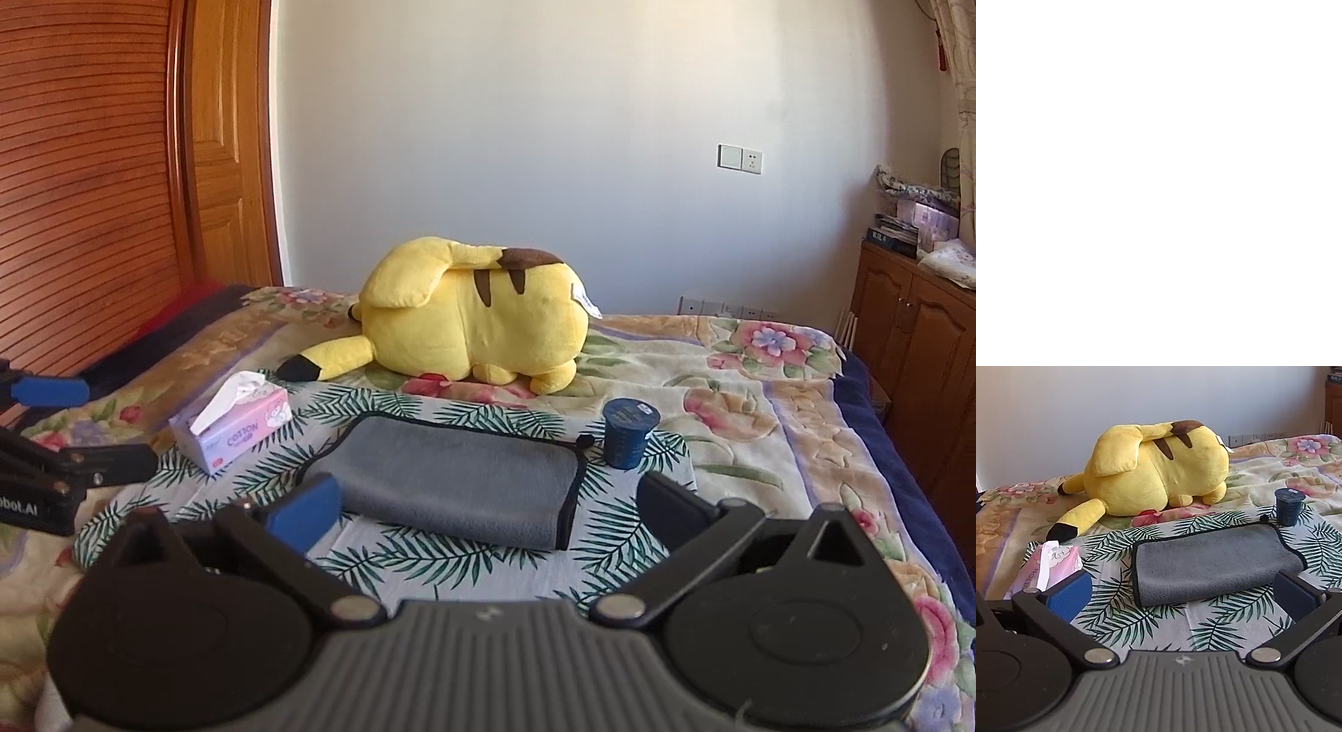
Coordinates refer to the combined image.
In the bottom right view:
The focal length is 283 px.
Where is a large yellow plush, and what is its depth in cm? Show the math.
Pixel: (1156, 472)
Edge pixels: (1120, 424), (1142, 514)
Apparent size = √((1142 - 1120)² + (514 - 424)²) = 93 px
True size ≈ 23.0 cm
Distance = focal length × true size / apparent size = 283 × 23.0 / 93 = 70.0 cm
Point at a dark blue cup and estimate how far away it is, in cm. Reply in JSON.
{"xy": [1289, 506], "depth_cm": 55.7}
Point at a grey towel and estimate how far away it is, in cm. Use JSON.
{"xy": [1212, 563], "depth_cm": 48.0}
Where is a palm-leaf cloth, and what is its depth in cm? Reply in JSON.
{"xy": [1326, 556], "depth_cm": 48.1}
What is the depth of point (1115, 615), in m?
0.401
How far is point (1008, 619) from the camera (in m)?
0.081
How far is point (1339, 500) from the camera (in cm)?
69.2
